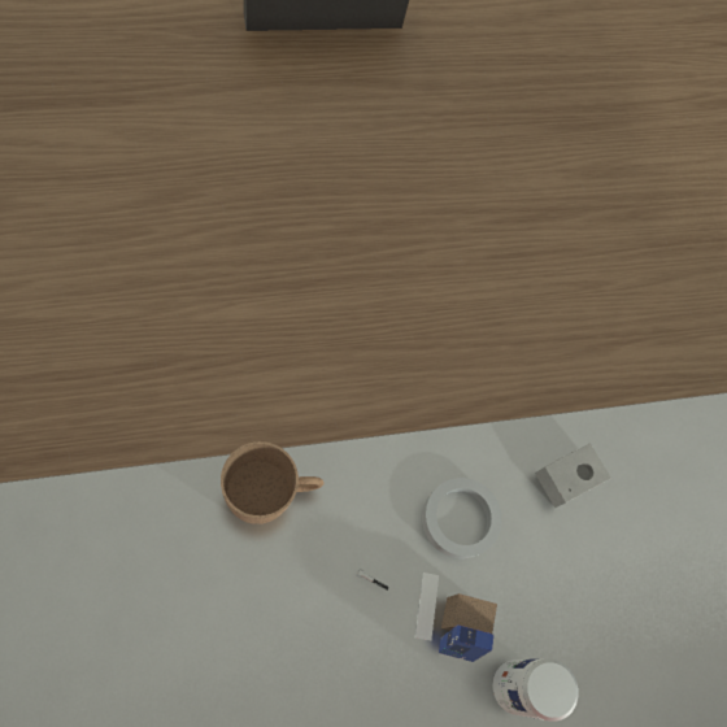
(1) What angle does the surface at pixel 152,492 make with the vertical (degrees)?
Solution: 90 deg
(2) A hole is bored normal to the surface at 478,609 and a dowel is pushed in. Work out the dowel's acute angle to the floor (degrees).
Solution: 90 deg
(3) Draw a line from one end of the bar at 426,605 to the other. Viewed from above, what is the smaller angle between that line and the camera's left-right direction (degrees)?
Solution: 81 deg
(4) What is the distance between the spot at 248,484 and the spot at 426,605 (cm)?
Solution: 28.0 cm
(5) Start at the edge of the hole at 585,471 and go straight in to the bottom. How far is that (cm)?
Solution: 1.3 cm
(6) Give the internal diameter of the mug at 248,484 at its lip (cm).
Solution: 9.0 cm
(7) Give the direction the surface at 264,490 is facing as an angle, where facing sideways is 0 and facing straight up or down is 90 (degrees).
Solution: 90 deg
